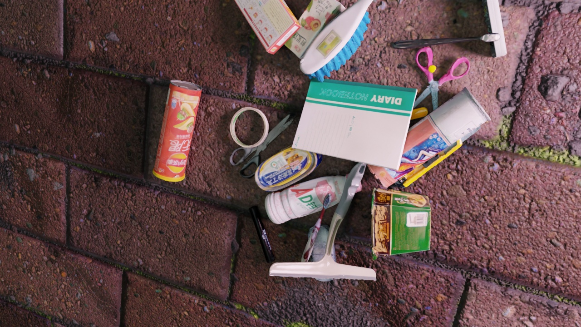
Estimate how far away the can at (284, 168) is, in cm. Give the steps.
Edge pixels: (258, 186), (320, 154)
Actual size across the line of sight ≈ 14.5 cm
Size in pixels = √((320 - 258)² + (186 - 154)²) = 70 px
Focal length ≈ 420 px
Depth = focal length × actual size / size in pixels = 420 × 14.5 / 70 = 87.0 cm
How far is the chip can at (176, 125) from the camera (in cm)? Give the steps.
Edge pixels: (187, 81), (167, 181)
Actual size across the line of sight ≈ 22.4 cm
Size in pixels = √((187 - 167)² + (181 - 81)²) = 102 px
Depth = focal length × actual size / size in pixels = 420 × 22.4 / 102 = 92.2 cm
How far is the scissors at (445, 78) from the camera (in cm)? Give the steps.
Edge pixels: (432, 51), (433, 109)
Actual size across the line of sight ≈ 10.4 cm
Size in pixels = √((433 - 432)² + (109 - 51)²) = 58 px
Depth = focal length × actual size / size in pixels = 420 × 10.4 / 58 = 75.3 cm
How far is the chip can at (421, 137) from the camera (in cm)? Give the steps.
Edge pixels: (376, 178), (479, 103)
Actual size across the line of sight ≈ 22.9 cm
Size in pixels = √((479 - 376)² + (178 - 103)²) = 127 px
Depth = focal length × actual size / size in pixels = 420 × 22.9 / 127 = 75.7 cm
